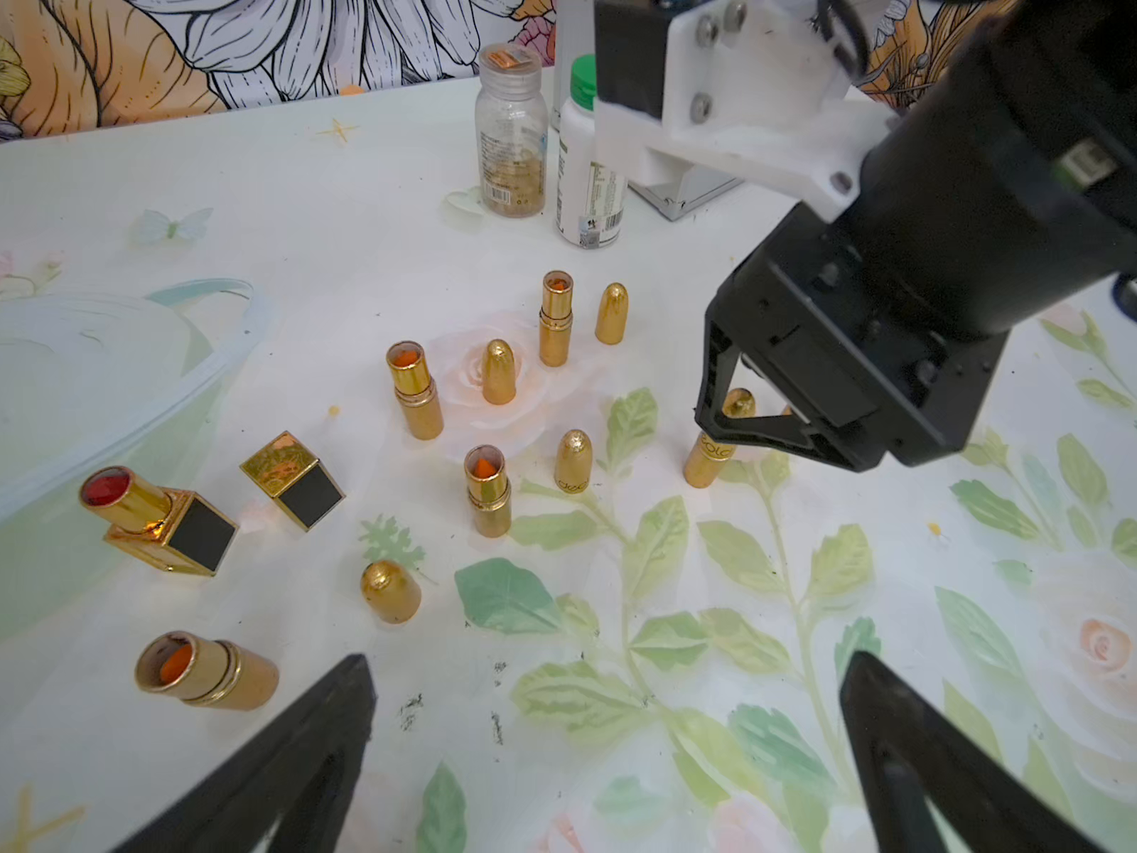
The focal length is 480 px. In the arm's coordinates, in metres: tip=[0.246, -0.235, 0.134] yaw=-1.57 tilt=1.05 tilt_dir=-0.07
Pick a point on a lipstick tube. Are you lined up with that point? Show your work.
Lipstick tube: at (170, 528)
Where the gripper would land if lowered straight down: (575, 718)
Offset right in the image ≈ -0.166 m
Offset up in the image ≈ 0.059 m
Image right, in the arm's axes = (cos(yaw), sin(yaw)) = (cos(-1.57), sin(-1.57)) = (0.001, -1.000)
Image up, in the arm's axes = (-sin(yaw), cos(yaw)) = (1.000, 0.001)
Move = offset right × image right + offset up × image up = -0.166 × (0.001, -1.000) + 0.059 × (1.000, 0.001) = (0.059, 0.166) m
Target = tip + move = (0.246, -0.235) + (0.059, 0.166) = (0.305, -0.069) m
Distance to move = √(0.059² + 0.166²) = 0.176 m
Lined up (within 0.02 m)? 0.176 ≥ 0.02, so no
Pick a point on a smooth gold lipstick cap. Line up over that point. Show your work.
Smooth gold lipstick cap: at (573, 451)
Where the gripper would land if lowered straight down: (575, 718)
Offset right in the image ≈ -0.007 m
Offset up in the image ≈ 0.105 m
Image right, in the arm's axes = (cos(yaw), sin(yaw)) = (cos(-1.57), sin(-1.57)) = (0.001, -1.000)
Image up, in the arm's axes = (-sin(yaw), cos(yaw)) = (1.000, 0.001)
Move = offset right × image right + offset up × image up = -0.007 × (0.001, -1.000) + 0.105 × (1.000, 0.001) = (0.105, 0.007) m
Target = tip + move = (0.246, -0.235) + (0.105, 0.007) = (0.351, -0.228) m
Distance to move = √(0.105² + 0.007²) = 0.105 m
Lined up to begin with (within 0.02 m)? 0.105 ≥ 0.02, so no
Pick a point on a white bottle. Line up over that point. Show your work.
White bottle: at (593, 190)
Where the gripper would land if lowered straight down: (575, 718)
Offset right in the image ≈ -0.002 m
Offset up in the image ≈ 0.291 m
Image right, in the arm's axes = (cos(yaw), sin(yaw)) = (cos(-1.57), sin(-1.57)) = (0.001, -1.000)
Image up, in the arm's axes = (-sin(yaw), cos(yaw)) = (1.000, 0.001)
Move = offset right × image right + offset up × image up = -0.002 × (0.001, -1.000) + 0.291 × (1.000, 0.001) = (0.291, 0.002) m
Target = tip + move = (0.246, -0.235) + (0.291, 0.002) = (0.537, -0.233) m
Distance to move = √(0.291² + 0.002²) = 0.291 m
Lined up to begin with (within 0.02 m)? 0.291 ≥ 0.02, so no
